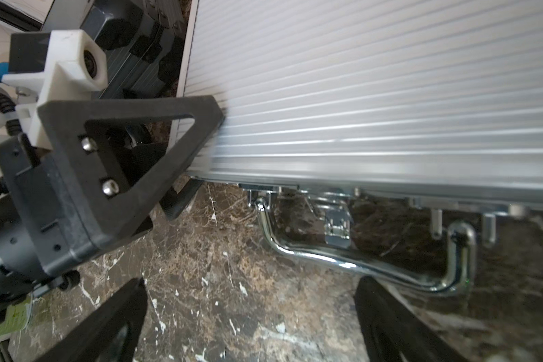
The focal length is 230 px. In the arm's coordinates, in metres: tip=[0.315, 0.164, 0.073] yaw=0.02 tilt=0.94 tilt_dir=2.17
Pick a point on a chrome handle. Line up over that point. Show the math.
Chrome handle: at (341, 259)
Where the gripper would land: (313, 269)
Error right in the image: about 0.019 m
Error up in the image: about 0.008 m
Image right, in the arm's axes = (cos(yaw), sin(yaw)) = (cos(0.02), sin(0.02)) = (1.000, 0.020)
Image up, in the arm's axes = (-sin(yaw), cos(yaw)) = (-0.020, 1.000)
Move = error right * image right + error up * image up = 0.019 * (1.000, 0.020) + 0.008 * (-0.020, 1.000) = (0.019, 0.008) m
Target = tip + move = (0.315, 0.164) + (0.019, 0.008) = (0.334, 0.172) m
Distance to move = sqrt(0.019^2 + 0.008^2) = 0.021 m
Lined up to begin with (within 0.02 m)? 0.021 >= 0.02, so no
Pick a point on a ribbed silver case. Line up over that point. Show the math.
Ribbed silver case: at (387, 73)
Where the gripper would land: (313, 269)
Error right in the image: about 0.059 m
Error up in the image: about 0.074 m
Image right, in the arm's axes = (cos(yaw), sin(yaw)) = (cos(0.02), sin(0.02)) = (1.000, 0.020)
Image up, in the arm's axes = (-sin(yaw), cos(yaw)) = (-0.020, 1.000)
Move = error right * image right + error up * image up = 0.059 * (1.000, 0.020) + 0.074 * (-0.020, 1.000) = (0.058, 0.075) m
Target = tip + move = (0.315, 0.164) + (0.058, 0.075) = (0.373, 0.239) m
Distance to move = sqrt(0.058^2 + 0.075^2) = 0.095 m
Lined up to begin with (within 0.02 m)? 0.095 >= 0.02, so no
